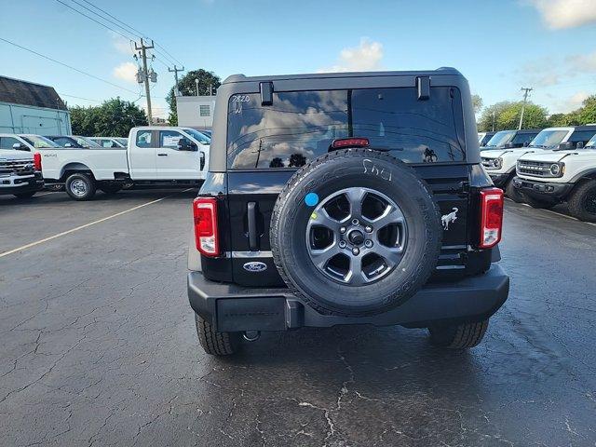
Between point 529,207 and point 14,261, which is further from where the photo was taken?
point 529,207

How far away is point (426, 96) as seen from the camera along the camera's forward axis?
8.93ft

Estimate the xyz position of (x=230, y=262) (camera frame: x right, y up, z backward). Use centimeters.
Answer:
(-43, -25, -271)

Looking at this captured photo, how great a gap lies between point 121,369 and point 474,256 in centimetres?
263

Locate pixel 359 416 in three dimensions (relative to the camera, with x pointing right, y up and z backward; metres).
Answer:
(0.37, -1.16, -2.56)

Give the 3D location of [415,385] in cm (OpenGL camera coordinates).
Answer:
(79, -109, -287)

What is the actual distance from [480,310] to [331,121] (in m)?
1.51

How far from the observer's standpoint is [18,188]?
1267cm

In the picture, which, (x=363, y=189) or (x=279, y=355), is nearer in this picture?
(x=363, y=189)

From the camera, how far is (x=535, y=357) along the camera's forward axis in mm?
3205

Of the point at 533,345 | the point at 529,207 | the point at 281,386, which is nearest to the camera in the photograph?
the point at 281,386

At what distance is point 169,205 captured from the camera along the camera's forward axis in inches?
457

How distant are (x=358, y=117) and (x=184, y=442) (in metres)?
2.18

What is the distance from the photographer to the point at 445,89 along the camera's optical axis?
109 inches

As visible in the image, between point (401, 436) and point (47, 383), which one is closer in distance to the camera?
point (401, 436)

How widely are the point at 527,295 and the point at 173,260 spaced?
451 cm

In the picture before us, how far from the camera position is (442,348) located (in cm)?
336

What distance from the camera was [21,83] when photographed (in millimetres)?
44938

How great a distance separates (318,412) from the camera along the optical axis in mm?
2611

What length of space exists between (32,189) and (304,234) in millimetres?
13598

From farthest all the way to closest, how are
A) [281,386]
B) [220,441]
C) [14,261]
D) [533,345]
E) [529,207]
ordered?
[529,207] > [14,261] > [533,345] > [281,386] > [220,441]

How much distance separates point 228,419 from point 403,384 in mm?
1182

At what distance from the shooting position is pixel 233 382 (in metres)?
2.95
